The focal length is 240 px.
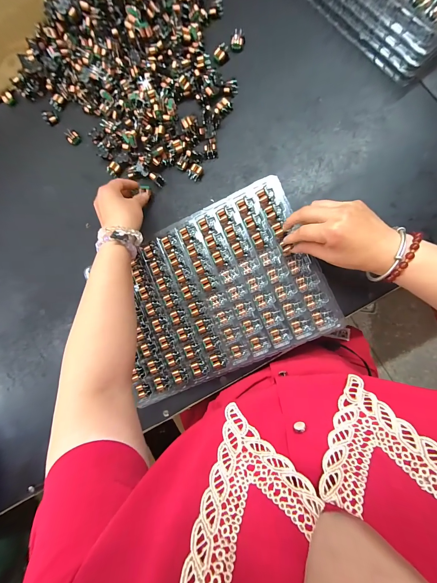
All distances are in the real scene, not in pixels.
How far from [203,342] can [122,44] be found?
48.8 cm

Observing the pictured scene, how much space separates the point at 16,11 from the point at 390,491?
2.553 ft

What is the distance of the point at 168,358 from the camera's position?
0.36 m

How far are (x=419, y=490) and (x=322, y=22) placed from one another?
0.59 m

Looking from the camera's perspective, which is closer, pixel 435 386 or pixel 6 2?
pixel 6 2

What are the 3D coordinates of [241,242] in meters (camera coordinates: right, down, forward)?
(0.034, -0.073, 0.352)

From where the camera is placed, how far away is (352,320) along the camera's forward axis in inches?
39.98

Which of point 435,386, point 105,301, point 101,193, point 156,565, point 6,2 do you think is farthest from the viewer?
point 435,386

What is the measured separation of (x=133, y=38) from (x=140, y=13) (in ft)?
0.16

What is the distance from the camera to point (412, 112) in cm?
34.3

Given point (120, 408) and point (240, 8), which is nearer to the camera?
point (120, 408)

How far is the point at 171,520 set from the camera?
163mm

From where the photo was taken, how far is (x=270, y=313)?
353mm

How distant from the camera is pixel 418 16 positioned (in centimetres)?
29.6

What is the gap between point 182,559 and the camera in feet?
0.48

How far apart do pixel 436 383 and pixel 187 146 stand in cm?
119.5

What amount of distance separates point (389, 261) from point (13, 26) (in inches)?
27.35

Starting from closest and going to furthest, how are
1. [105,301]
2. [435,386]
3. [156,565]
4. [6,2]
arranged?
[156,565] → [105,301] → [6,2] → [435,386]

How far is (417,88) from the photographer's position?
34.6 centimetres

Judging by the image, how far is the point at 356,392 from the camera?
0.23 meters

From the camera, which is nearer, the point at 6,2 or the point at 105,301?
the point at 105,301

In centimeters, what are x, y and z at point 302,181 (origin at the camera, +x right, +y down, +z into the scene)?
(13.0, -16.9, 36.6)

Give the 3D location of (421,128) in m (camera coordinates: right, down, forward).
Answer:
(0.287, -0.231, 0.338)
